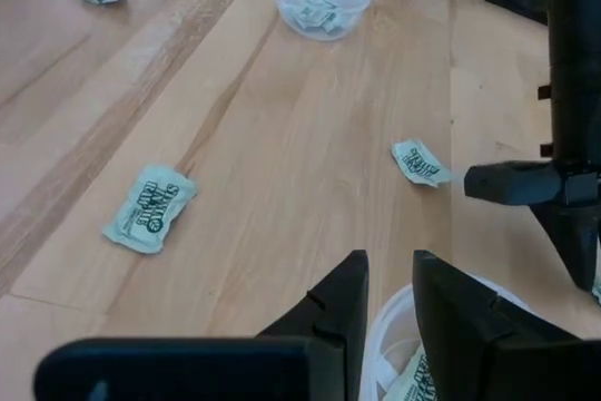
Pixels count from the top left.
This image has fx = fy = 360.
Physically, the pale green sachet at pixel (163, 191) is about 5.2 centimetres in length.
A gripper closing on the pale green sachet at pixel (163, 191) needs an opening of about 2.9 centimetres.
